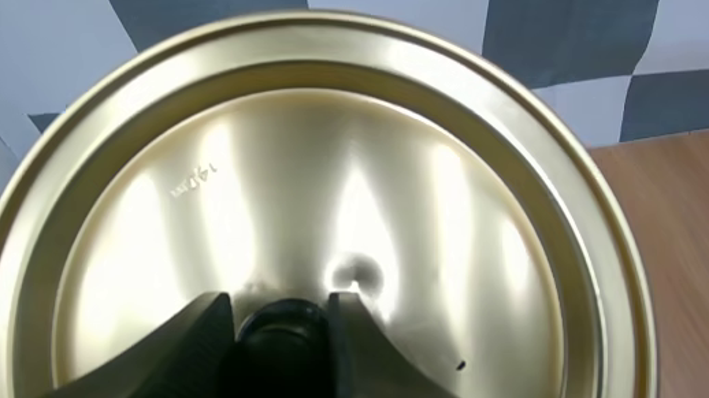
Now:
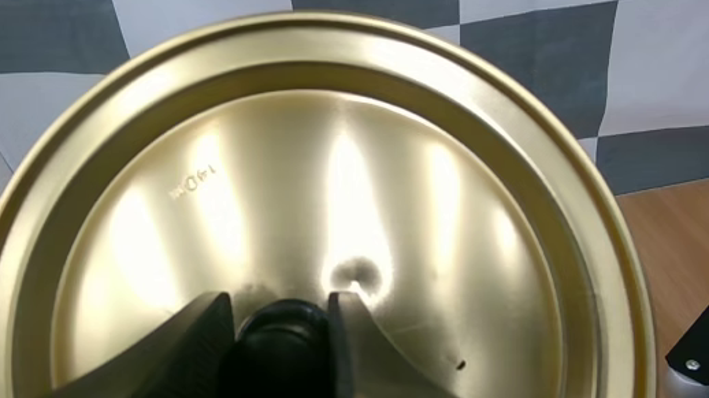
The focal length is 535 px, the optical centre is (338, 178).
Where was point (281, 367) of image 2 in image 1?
moved
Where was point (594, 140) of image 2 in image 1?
[628, 78]
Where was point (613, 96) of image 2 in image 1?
[659, 31]
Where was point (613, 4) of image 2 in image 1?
out of view
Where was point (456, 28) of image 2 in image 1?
out of view
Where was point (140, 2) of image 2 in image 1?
out of view
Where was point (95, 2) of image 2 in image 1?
out of view
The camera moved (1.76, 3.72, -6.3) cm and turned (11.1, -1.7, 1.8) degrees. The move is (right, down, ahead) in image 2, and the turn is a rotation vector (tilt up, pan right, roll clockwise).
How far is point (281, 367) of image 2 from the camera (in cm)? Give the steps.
In image 1: it moved, so can't triangulate
Depth ≈ 10.9 cm
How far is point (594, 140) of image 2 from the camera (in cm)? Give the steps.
In image 1: (628, 78)
Lens distortion: small
With the camera's turn undone = (628, 78) rotated by (-11.1, 1.7, -1.8) degrees = (642, 173)
Shift in x = 642 − 594 = 48 px
Pixels from centre = 642 − 338 = 304 px
Depth = (focal length × move right − pixels from centre × move ahead) ÷ shift = (535 × 1.76 − 304 × (-6.3)) ÷ 48 = (941.6 − (-1915.2)) ÷ 48 = 2856.8 ÷ 48 = 59.5 cm
